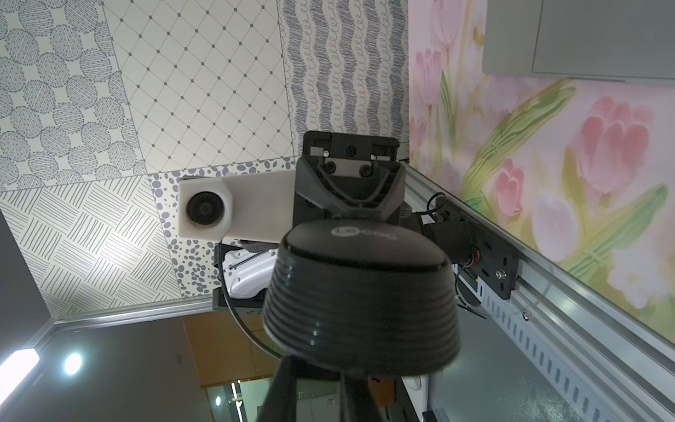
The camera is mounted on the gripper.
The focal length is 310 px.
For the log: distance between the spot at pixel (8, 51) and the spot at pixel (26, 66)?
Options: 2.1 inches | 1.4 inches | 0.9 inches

1.4 inches

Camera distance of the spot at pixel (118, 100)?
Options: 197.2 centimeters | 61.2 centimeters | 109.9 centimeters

61.2 centimeters

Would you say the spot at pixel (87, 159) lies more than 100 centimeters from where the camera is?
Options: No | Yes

No

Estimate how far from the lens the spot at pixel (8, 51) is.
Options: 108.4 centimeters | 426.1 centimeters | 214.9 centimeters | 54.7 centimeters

54.7 centimeters

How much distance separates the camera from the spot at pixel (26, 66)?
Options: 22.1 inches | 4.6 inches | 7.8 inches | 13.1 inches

22.1 inches

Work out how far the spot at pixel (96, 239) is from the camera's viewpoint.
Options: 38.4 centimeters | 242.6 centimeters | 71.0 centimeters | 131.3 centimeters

71.0 centimeters

